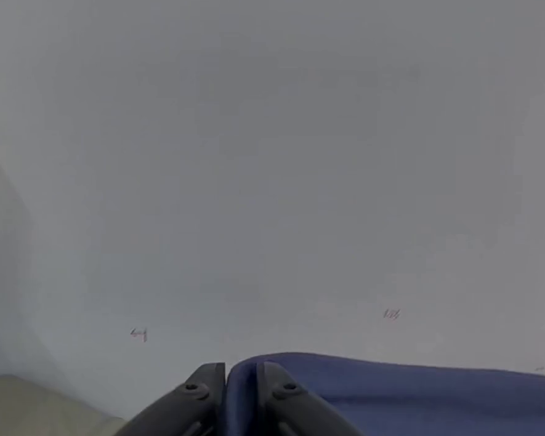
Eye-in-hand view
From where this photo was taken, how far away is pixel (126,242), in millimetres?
Close to 856 mm.
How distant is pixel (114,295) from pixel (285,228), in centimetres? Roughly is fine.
The distance is about 49 cm.
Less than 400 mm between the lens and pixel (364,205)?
Nope
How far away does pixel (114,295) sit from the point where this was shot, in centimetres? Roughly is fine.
The camera is 87 cm from pixel (114,295).
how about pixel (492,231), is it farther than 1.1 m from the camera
Nope
